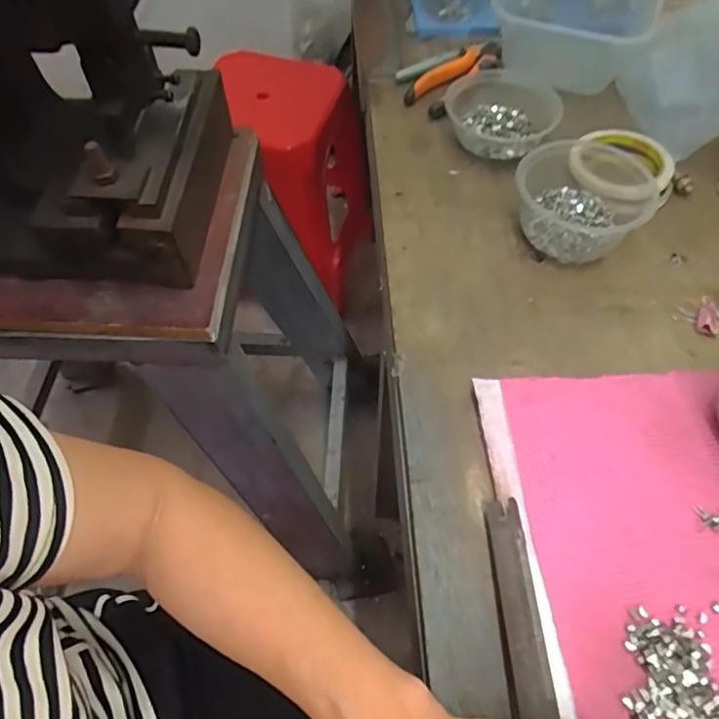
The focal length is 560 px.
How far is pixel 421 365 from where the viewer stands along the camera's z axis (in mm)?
449

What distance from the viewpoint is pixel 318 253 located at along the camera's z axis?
1154mm

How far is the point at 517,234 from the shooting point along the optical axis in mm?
520

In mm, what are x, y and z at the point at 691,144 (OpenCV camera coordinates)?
(327, -212, 551)

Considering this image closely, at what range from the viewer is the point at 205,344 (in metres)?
0.529

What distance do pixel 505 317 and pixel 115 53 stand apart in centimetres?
37.3

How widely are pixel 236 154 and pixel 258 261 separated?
193mm

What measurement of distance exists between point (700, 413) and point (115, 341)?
1.643 feet

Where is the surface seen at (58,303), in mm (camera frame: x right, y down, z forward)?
(-280, -52, 519)

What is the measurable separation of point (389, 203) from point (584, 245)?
185 mm

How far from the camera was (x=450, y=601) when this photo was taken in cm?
35.8

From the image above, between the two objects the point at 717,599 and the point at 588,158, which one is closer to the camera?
the point at 717,599

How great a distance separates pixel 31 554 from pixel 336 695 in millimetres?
164

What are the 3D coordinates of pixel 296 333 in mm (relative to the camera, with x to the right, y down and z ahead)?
(-116, -47, 1025)

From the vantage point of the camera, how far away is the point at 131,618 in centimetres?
47.4

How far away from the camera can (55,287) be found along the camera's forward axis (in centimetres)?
53.2

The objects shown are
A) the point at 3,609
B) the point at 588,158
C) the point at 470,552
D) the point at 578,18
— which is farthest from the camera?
the point at 578,18

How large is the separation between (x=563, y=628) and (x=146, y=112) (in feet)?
1.714

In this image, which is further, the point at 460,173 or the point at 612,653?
the point at 460,173

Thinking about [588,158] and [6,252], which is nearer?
[6,252]

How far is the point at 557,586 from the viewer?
1.150 ft

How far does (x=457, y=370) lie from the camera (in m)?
0.444

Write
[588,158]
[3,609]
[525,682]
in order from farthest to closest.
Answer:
[588,158] → [525,682] → [3,609]
